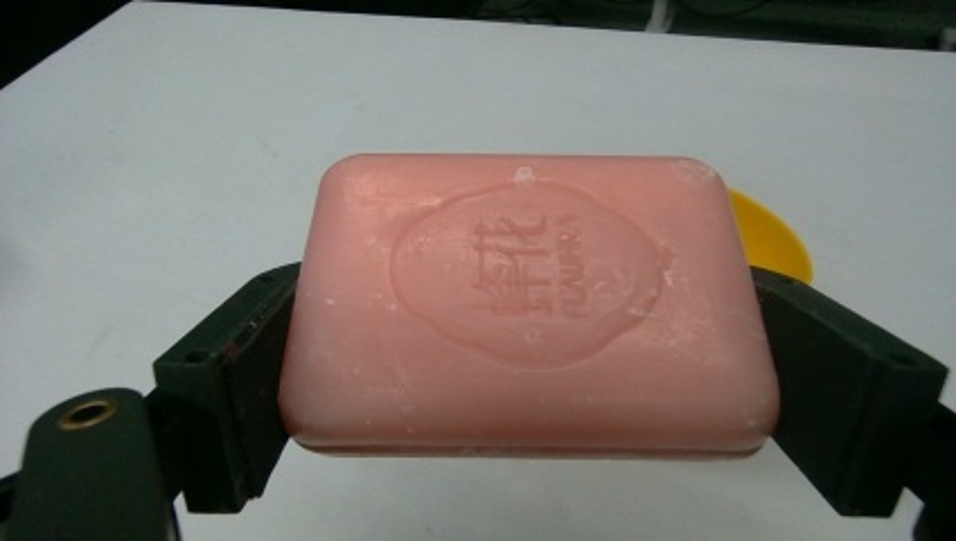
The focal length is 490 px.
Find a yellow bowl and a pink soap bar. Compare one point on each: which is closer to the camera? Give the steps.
Yellow bowl: pixel (779, 253), depth ≈ 17.7 cm
Pink soap bar: pixel (526, 314), depth ≈ 7.5 cm
Compare the depths: 7.5 < 17.7
Closer: pink soap bar
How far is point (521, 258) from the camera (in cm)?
8.0
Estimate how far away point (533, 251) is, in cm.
8.0
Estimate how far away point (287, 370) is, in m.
0.076
